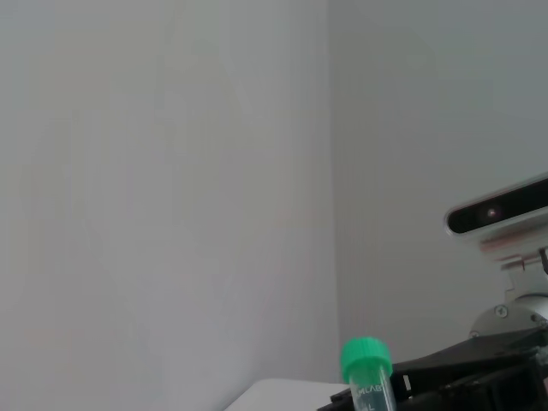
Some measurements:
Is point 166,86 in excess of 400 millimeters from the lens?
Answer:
yes
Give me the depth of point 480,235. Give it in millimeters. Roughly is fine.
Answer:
221 millimeters
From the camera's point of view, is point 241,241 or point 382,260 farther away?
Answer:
point 382,260
